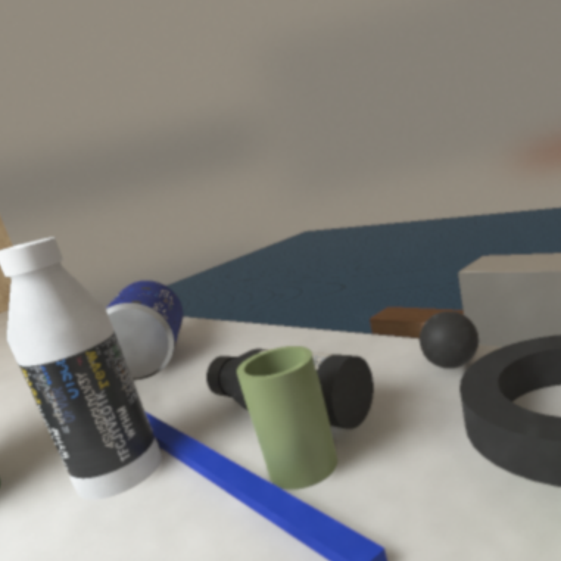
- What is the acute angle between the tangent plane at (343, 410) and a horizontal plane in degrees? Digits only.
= 90
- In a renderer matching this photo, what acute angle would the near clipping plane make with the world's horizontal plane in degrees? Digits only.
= 78
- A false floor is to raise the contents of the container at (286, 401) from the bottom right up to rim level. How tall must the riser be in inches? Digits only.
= 2.4
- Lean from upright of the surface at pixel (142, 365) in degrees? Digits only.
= 0
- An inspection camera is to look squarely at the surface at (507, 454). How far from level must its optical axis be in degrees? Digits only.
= 0
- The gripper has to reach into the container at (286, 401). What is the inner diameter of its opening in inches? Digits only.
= 1.3
